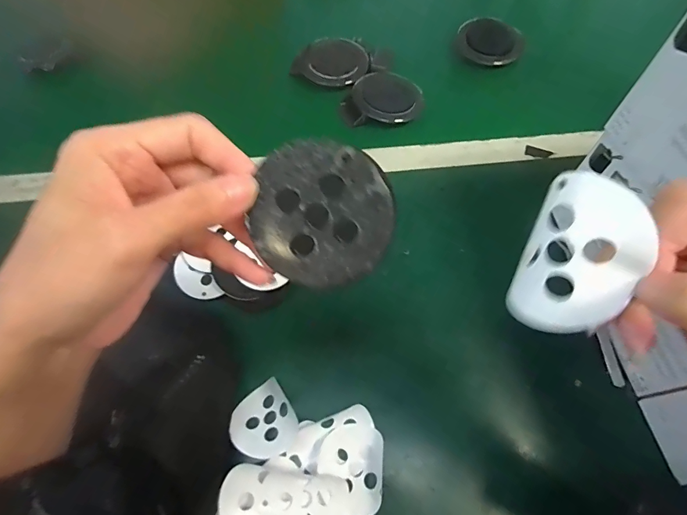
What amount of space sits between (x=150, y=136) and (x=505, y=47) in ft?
1.735

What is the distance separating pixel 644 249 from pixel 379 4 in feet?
2.362

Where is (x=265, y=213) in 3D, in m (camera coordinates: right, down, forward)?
(-0.033, -0.019, 0.161)

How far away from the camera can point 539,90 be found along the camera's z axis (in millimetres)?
792

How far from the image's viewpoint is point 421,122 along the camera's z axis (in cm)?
85.9

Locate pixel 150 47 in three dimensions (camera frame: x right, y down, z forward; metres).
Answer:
(-0.331, -0.360, 0.654)

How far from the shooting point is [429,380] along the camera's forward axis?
324mm

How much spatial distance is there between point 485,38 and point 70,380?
1.922ft

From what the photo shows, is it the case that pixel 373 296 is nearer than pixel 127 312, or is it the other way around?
pixel 127 312

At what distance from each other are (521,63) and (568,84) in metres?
0.103

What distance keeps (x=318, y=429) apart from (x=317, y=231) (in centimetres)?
19.8

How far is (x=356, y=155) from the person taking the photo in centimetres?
15.1

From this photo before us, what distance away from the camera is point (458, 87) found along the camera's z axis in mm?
825

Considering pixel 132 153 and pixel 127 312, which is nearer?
pixel 132 153

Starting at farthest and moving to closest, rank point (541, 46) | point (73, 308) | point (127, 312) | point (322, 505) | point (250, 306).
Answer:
point (541, 46) > point (250, 306) > point (322, 505) > point (127, 312) > point (73, 308)

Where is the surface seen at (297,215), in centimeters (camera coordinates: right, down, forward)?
(-1.9, -1.8, 15.9)

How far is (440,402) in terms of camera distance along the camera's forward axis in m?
0.316

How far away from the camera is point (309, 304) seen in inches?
13.70

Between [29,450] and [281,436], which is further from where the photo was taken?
[281,436]

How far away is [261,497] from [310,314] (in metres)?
0.144

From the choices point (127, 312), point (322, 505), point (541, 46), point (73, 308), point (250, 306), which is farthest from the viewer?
point (541, 46)

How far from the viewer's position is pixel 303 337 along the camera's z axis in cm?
34.5

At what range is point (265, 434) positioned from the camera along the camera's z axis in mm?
281
